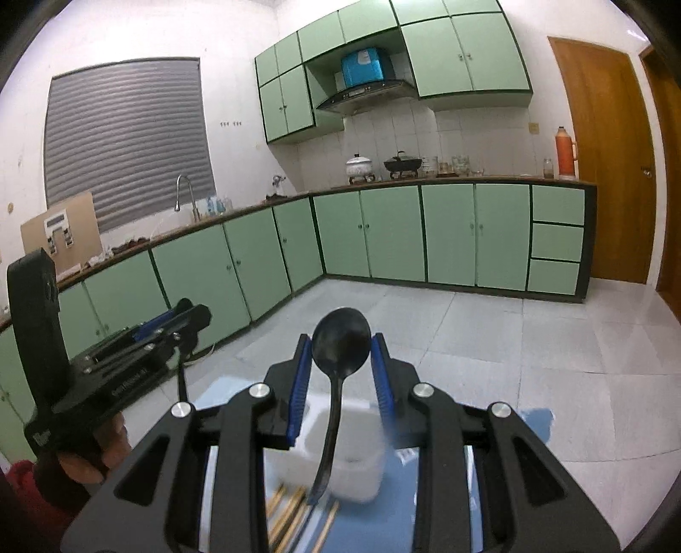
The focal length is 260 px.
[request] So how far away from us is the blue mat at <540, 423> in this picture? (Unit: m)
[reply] 0.27
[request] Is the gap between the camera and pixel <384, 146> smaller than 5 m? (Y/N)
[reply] Y
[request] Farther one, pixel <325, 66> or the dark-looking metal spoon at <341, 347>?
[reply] pixel <325, 66>
